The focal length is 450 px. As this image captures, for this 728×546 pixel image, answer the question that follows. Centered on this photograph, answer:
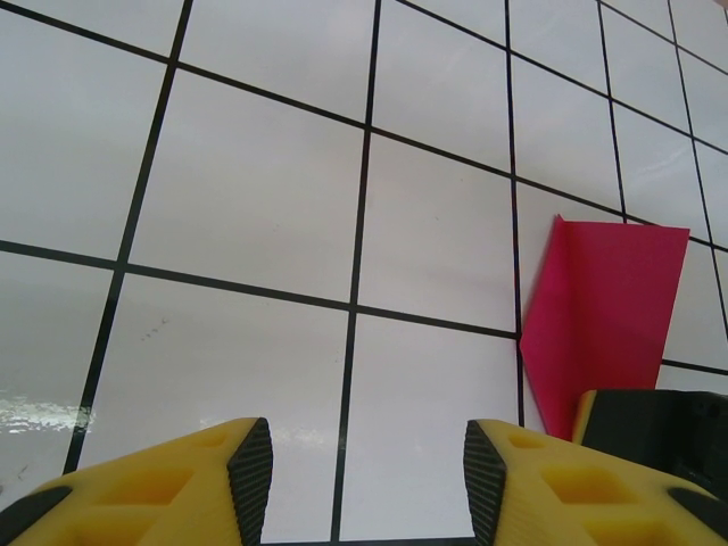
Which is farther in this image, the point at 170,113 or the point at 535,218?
the point at 535,218

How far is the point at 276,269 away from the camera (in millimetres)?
202

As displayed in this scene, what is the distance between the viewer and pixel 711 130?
0.400 meters

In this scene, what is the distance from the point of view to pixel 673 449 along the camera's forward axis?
179mm

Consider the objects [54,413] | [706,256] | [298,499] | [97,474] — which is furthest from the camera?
[706,256]

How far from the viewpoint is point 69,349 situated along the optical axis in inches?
6.38

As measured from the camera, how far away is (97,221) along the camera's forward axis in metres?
0.177

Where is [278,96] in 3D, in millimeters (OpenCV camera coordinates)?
(-42, -90, 225)

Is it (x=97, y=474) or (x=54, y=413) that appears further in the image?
(x=54, y=413)

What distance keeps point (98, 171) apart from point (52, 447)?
0.346ft

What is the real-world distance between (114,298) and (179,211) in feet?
0.146

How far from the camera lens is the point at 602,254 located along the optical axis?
0.284 metres

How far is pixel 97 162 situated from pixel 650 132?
0.388 m

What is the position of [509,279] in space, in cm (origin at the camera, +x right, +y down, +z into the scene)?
(8.4, 0.2, 25.6)

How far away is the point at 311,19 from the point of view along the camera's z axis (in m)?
0.246

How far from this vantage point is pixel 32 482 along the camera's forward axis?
0.148 m

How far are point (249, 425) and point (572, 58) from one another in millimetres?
368

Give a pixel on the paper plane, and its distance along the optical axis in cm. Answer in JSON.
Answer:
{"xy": [603, 319], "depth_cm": 27.3}
